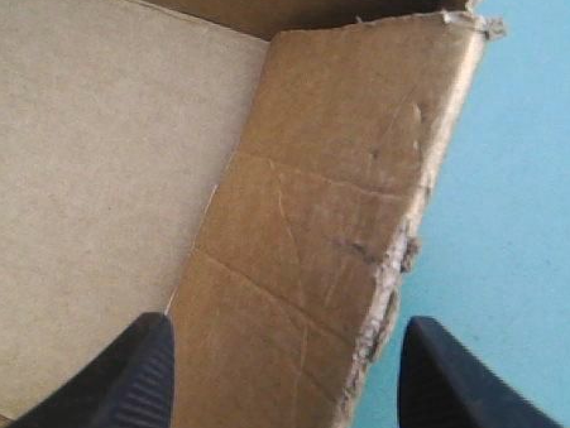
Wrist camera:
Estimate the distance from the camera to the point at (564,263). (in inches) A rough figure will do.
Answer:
10 inches from the camera.
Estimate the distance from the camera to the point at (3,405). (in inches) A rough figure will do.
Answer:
10 inches from the camera.
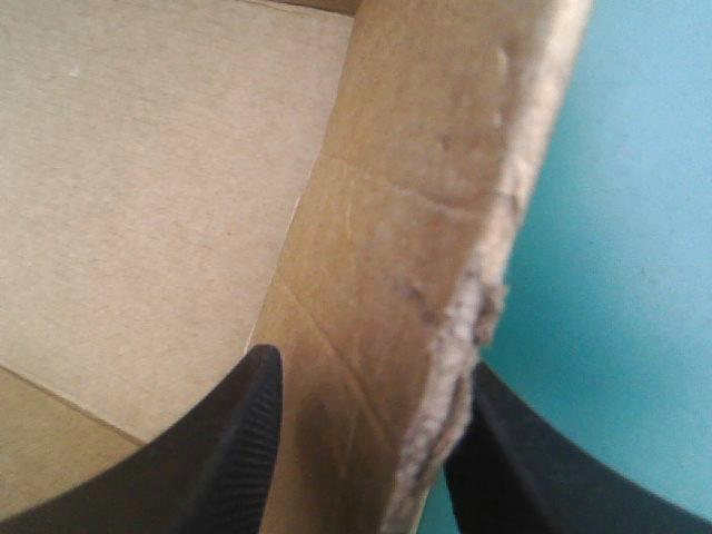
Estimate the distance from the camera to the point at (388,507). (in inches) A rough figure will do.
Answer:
4 inches from the camera.
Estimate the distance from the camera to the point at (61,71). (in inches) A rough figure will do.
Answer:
9 inches from the camera.
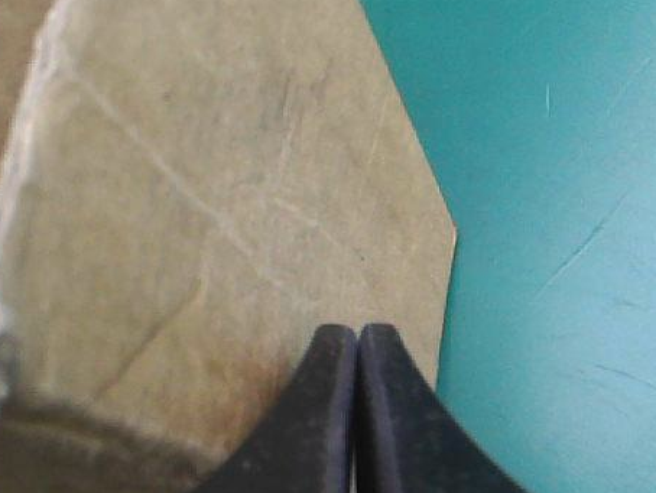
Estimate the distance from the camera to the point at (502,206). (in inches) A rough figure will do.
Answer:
10 inches from the camera.
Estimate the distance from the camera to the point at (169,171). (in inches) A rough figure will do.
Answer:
4 inches from the camera.
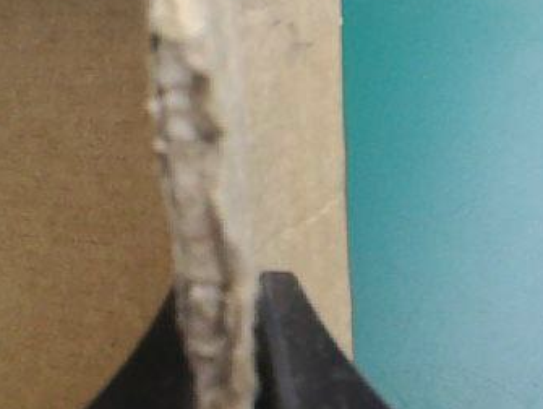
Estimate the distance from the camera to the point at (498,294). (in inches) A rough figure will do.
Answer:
21 inches from the camera.
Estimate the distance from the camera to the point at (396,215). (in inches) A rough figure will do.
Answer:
22 inches from the camera.
